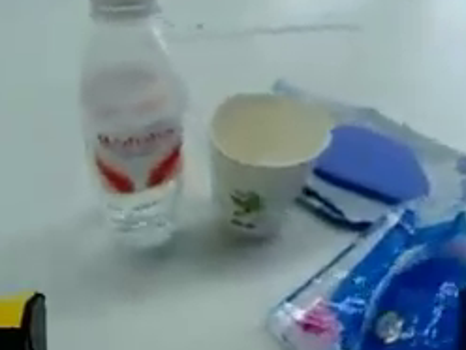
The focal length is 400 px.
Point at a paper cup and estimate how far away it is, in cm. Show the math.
Position in the image: (267, 138)
Endpoints: (221, 218), (288, 98)
Size in the image = sqrt((288 - 221)**2 + (218 - 98)**2) = 137 px
Actual size ~ 8.9 cm
Depth = focal length * actual size / size in the image = 400 * 8.9 / 137 = 26.0 cm
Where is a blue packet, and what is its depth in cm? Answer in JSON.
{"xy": [369, 326], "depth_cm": 19.2}
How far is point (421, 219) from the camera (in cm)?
25.1
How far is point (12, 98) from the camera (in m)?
0.357
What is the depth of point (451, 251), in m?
0.220
